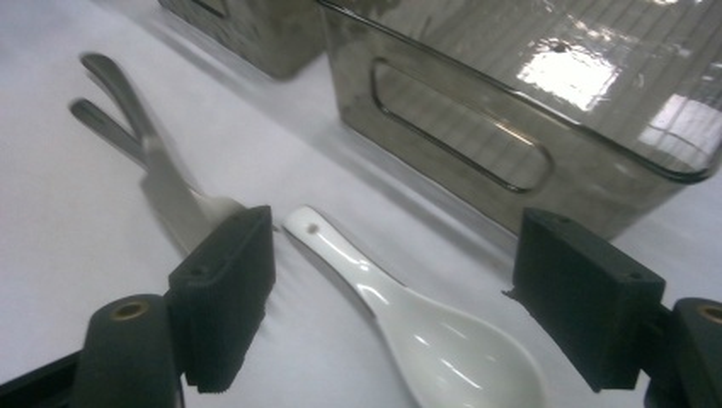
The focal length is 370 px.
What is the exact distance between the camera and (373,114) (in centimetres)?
18.7

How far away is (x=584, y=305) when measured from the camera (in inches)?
2.98

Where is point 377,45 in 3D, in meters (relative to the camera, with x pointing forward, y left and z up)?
(0.145, -0.007, 0.063)

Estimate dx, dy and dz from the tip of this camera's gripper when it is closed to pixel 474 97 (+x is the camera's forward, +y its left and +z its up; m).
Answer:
(0.019, -0.032, 0.047)

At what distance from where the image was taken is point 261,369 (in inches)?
6.15

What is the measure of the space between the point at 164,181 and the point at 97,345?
15.5 cm

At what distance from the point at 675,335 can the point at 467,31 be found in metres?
0.23

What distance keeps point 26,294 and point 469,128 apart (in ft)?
0.80

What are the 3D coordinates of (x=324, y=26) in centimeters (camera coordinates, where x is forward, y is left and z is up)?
(16.2, 1.5, 7.9)

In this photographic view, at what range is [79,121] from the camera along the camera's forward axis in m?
0.23

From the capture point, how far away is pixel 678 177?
0.337 ft

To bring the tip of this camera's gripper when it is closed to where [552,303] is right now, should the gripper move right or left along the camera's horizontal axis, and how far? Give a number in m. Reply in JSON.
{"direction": "right", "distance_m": 0.036}

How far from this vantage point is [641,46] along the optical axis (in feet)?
0.76

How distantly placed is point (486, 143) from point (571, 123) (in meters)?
0.09

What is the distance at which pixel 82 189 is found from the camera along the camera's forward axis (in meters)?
0.21

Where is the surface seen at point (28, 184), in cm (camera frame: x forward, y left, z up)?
(21.2, 19.2, 1.2)

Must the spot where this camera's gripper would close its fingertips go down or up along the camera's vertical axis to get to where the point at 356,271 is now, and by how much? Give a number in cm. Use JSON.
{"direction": "down", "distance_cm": 2.3}

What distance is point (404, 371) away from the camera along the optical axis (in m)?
0.15

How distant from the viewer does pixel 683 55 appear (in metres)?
0.23

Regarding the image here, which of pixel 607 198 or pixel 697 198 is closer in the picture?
pixel 607 198

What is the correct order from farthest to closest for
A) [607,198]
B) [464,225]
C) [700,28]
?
[700,28] → [464,225] → [607,198]

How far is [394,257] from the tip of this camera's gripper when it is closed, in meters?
0.07

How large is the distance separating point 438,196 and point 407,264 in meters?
0.04

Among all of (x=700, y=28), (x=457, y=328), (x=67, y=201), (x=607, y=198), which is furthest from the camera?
(x=700, y=28)

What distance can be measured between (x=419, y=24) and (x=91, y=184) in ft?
0.71

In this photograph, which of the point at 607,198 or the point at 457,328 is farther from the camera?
the point at 457,328
